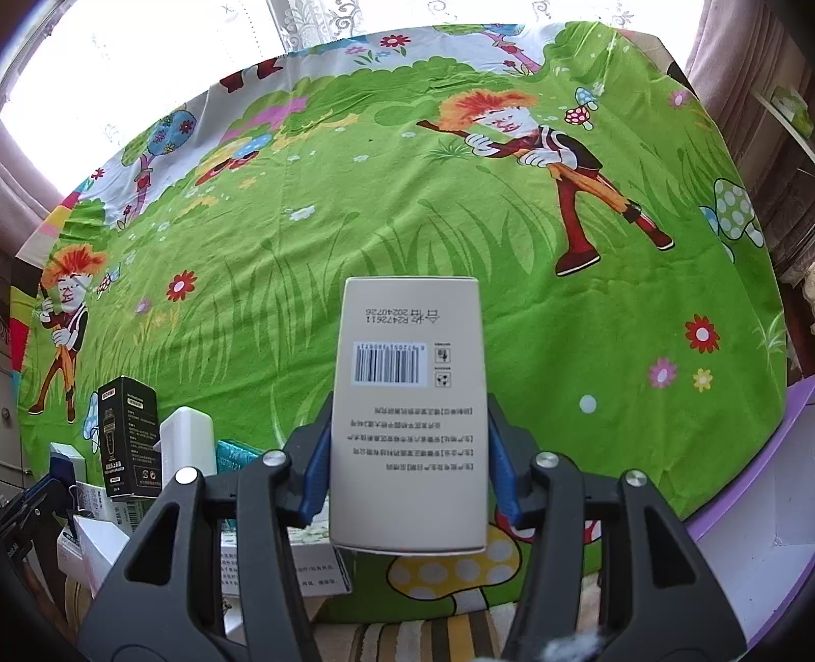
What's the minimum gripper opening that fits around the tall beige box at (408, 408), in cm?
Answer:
5
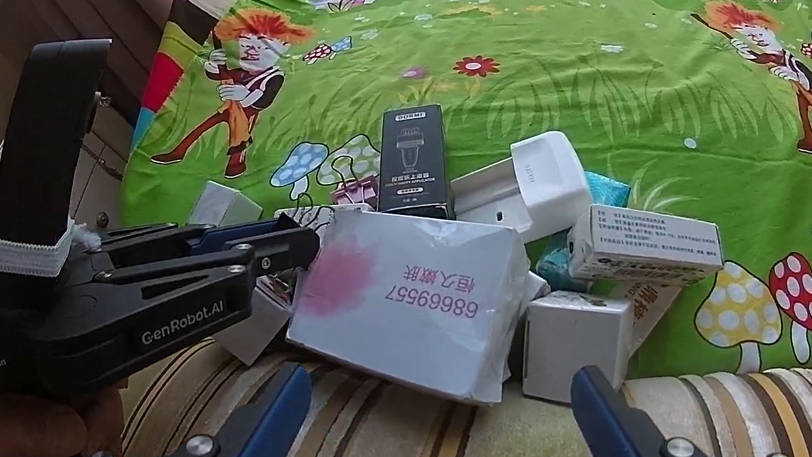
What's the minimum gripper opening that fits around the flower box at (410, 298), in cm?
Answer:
6
